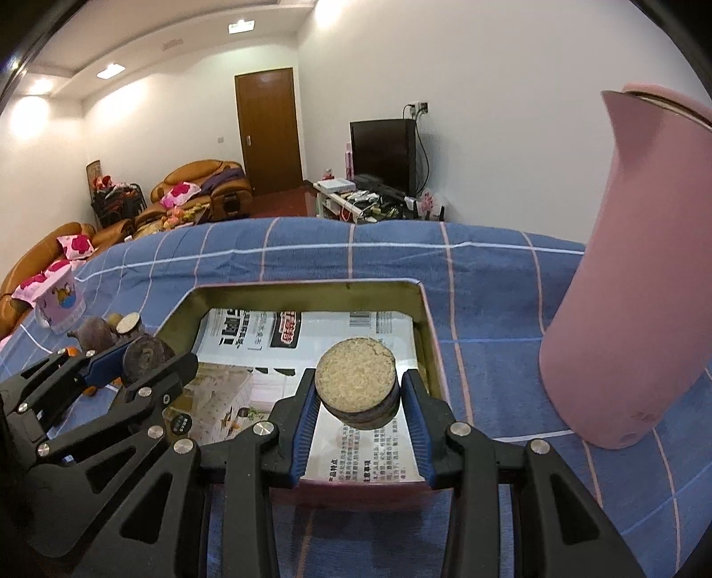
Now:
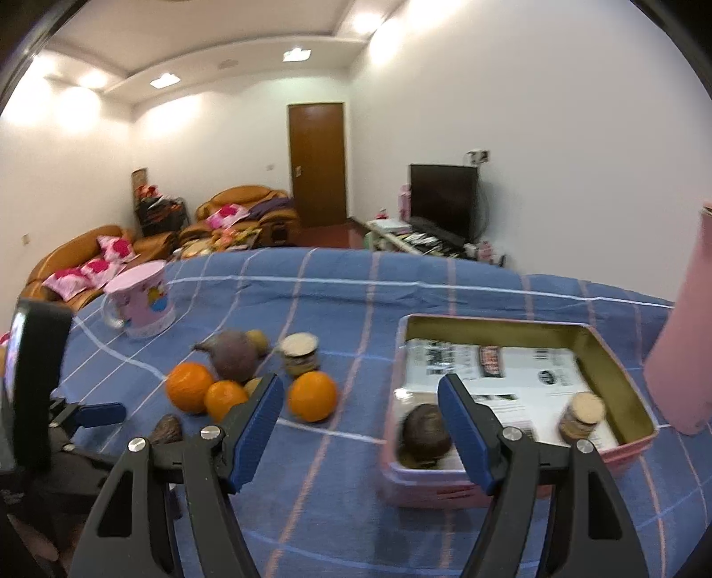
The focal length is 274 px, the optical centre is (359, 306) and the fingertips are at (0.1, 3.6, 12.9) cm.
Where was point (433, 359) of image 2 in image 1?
[228, 328]
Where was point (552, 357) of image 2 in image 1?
[376, 323]
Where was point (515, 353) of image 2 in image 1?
[322, 319]
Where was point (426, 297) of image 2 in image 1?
[240, 263]
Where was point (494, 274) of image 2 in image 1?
[319, 229]
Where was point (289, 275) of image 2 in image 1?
[150, 259]
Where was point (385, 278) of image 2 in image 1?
[210, 250]
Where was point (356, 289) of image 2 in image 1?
[189, 264]
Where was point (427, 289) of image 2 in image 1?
[243, 255]
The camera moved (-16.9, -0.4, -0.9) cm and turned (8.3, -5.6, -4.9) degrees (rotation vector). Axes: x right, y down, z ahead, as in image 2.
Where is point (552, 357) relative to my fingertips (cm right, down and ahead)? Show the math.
Match in image 1: (376, 323)
Lens distortion: too large to triangulate
Depth by eye ≈ 23.1 cm
Right of the camera ≈ 20.3 cm
Down from the camera ≈ 5.4 cm
Offset = (right, down, depth) - fingertips = (20.3, 5.4, 23.1) - (0.1, 3.6, 12.9) = (20.2, 1.8, 10.2) cm
Between the fingers? no
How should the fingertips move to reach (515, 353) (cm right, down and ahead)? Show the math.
Match in image 1: (322, 319)
Lens distortion: too large to triangulate
Depth by eye ≈ 24.0 cm
Right of the camera ≈ 15.7 cm
Down from the camera ≈ 4.7 cm
Offset = (right, down, depth) - fingertips = (15.7, 4.7, 24.0) - (0.1, 3.6, 12.9) = (15.6, 1.1, 11.1) cm
Between the fingers? no
